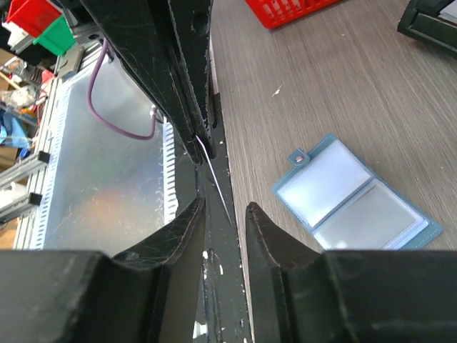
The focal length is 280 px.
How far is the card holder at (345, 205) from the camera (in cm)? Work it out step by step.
True size ≈ 10.1 cm
Opposite edges: (321, 245), (379, 177)
Size in the image = sqrt((379 - 321)^2 + (245 - 177)^2) = 89 px
Depth = focal length * true size / size in the image = 280 * 10.1 / 89 = 31.8 cm
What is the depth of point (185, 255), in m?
0.08
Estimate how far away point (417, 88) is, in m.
0.34
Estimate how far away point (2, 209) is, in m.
0.68
